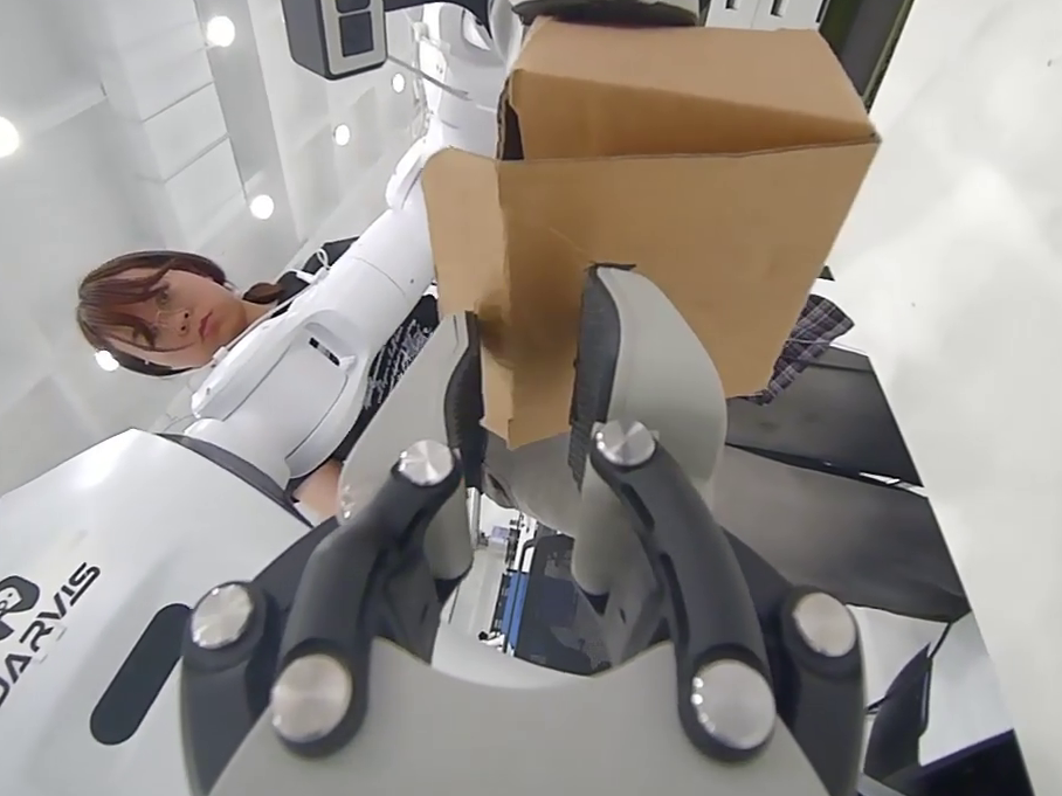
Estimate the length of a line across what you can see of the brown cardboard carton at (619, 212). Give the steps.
Physical size ≈ 11.5 cm
Edges: (435, 254), (871, 157)
Apparent size = √((871 − 435)² + (254 − 157)²) = 447 px
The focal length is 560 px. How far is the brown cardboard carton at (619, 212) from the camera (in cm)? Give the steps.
Distance = focal length × physical size ÷ apparent size = 560 × 11.5 ÷ 447 = 14.4 cm
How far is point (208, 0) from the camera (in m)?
3.905
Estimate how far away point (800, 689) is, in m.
0.060
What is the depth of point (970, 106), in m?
0.357
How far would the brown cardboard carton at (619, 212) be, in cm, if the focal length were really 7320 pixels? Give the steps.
Distance = focal length × physical size ÷ apparent size = 7320 × 11.5 ÷ 447 = 188.3 cm
